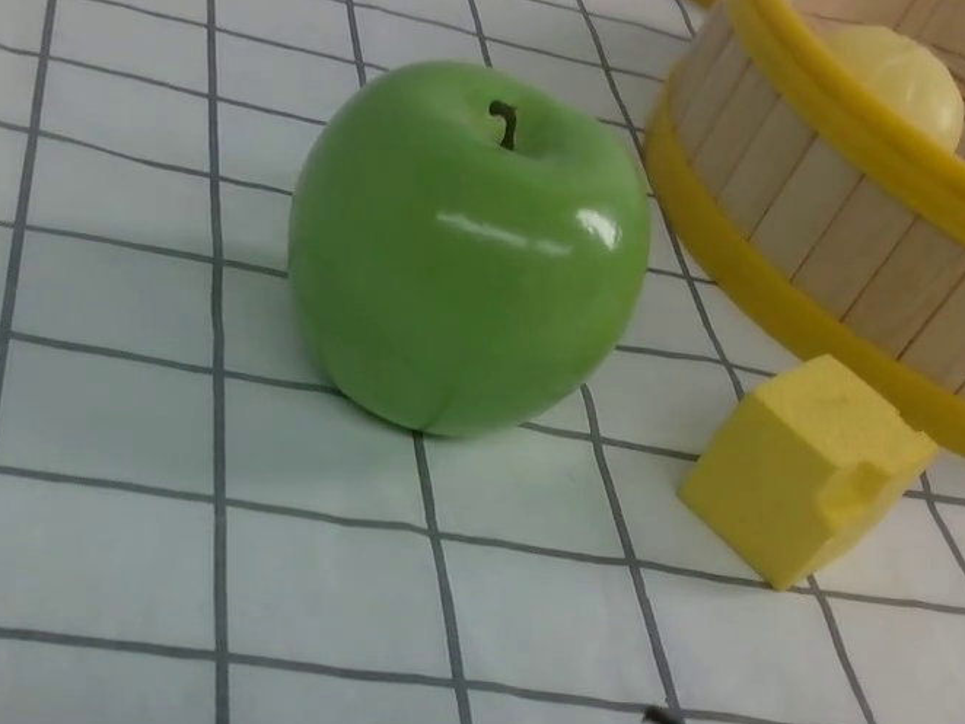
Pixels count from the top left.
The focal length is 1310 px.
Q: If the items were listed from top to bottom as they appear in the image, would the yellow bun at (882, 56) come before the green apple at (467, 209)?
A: yes
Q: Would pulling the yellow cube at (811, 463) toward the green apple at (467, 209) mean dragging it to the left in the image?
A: yes
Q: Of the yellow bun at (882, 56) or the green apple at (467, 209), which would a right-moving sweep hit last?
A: the yellow bun
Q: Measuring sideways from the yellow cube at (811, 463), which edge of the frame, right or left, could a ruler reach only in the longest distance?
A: left
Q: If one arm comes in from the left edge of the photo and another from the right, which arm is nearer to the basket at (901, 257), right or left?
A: right
